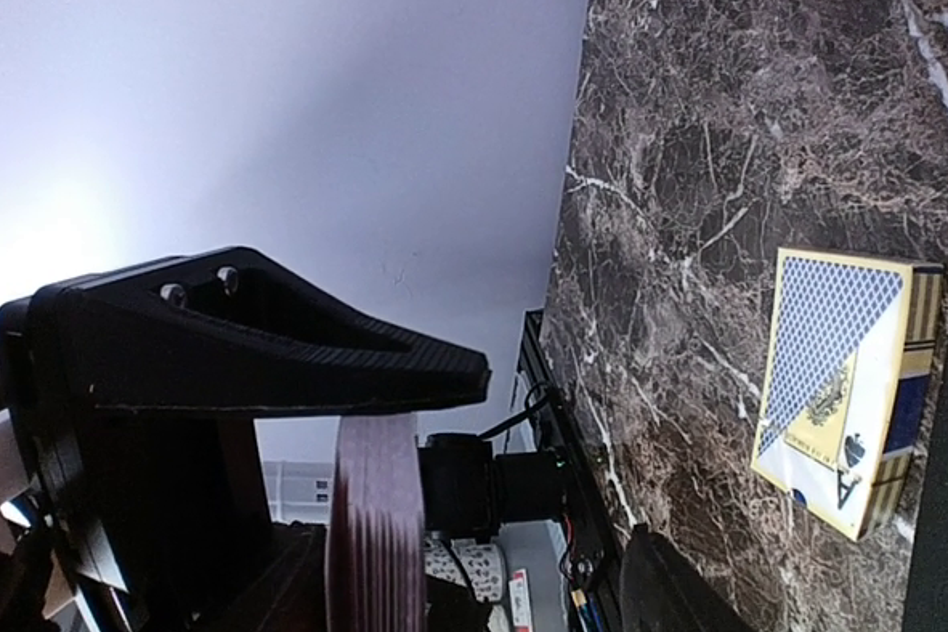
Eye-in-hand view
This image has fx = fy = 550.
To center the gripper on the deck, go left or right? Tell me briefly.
Left, as far as I can tell.
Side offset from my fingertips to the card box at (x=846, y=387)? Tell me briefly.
Close to 0.119m to the right.
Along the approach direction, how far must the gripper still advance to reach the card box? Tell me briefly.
About 0.058m, forward only.
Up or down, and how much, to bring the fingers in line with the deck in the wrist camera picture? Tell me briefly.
0.027m up relative to the gripper axis.
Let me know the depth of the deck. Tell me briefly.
0.068m, roughly.
